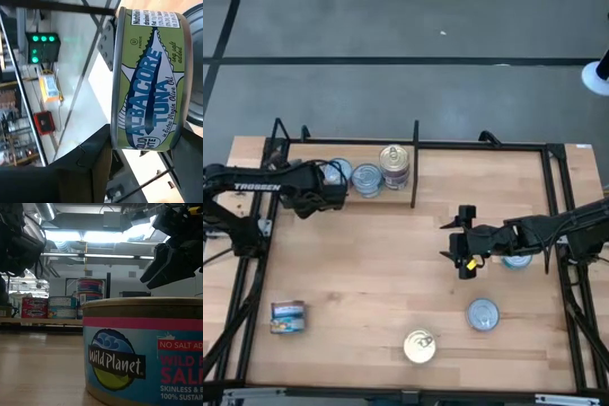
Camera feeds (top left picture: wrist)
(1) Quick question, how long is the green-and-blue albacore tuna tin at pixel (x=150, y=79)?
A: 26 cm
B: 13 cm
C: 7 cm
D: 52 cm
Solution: C
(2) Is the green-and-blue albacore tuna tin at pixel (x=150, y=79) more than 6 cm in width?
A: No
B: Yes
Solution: A
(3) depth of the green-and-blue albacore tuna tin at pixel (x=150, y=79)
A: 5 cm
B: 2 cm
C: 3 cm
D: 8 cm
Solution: D
